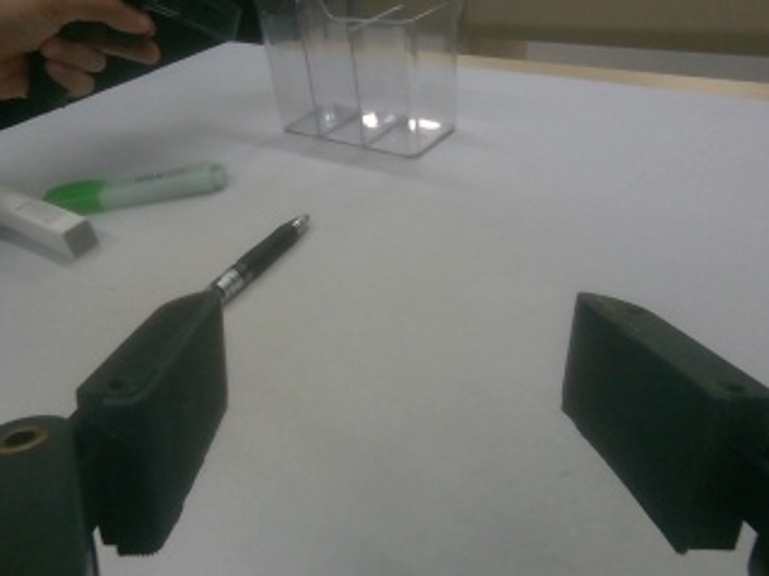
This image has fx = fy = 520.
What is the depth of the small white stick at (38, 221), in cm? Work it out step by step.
True size ≈ 2.4 cm
Endpoints: (30, 238), (48, 202)
Apparent size = √((48 − 30)² + (238 − 202)²) = 40 px
Distance from the camera = focal length × true size ÷ apparent size = 520 × 2.4 ÷ 40 = 31.2 cm
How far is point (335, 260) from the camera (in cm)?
27.3
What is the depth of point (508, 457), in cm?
17.4
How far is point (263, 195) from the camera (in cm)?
33.6
